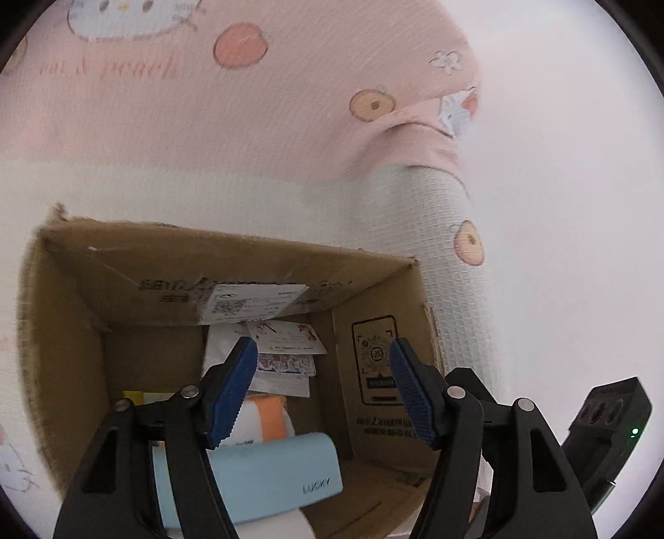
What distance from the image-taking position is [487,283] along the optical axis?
269mm

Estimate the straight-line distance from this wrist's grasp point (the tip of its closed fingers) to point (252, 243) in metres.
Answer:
0.066

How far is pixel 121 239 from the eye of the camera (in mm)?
88

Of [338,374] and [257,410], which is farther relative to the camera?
[338,374]

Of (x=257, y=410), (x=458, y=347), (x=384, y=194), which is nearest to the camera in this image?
(x=257, y=410)

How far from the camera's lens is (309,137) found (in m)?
0.350

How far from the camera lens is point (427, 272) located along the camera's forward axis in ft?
0.958

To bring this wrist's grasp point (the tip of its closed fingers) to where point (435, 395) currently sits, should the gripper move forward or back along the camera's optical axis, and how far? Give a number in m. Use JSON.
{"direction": "back", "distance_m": 0.055}

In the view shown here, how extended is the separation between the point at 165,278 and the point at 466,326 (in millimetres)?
293

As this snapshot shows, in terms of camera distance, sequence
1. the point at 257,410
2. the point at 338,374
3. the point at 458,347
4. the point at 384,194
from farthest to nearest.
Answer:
the point at 384,194 > the point at 338,374 > the point at 458,347 > the point at 257,410

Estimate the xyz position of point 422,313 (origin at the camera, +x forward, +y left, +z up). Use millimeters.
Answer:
(236, -93, -36)

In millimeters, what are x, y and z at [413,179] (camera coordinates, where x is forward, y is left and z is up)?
(303, -112, 126)

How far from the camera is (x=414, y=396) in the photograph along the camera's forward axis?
0.083 metres

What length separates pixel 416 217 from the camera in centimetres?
30.1

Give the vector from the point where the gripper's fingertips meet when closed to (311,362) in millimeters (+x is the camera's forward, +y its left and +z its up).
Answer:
(193, 22, -79)

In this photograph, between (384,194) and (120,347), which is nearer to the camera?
(120,347)

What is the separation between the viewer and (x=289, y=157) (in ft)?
1.198

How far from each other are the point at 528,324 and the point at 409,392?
0.336 metres

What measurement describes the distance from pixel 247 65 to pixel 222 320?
0.988 feet

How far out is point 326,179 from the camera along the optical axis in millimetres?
376

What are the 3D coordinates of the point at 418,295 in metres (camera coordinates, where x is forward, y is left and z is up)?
(0.241, -0.090, -0.019)

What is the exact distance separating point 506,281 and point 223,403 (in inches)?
15.34

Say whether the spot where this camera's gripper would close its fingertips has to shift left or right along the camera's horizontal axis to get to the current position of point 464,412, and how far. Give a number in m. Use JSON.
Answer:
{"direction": "right", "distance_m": 0.042}

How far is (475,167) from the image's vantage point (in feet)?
1.140

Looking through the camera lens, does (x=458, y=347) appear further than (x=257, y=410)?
Yes

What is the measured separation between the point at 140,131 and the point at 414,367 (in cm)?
37.7

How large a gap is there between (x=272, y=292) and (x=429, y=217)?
0.211 meters
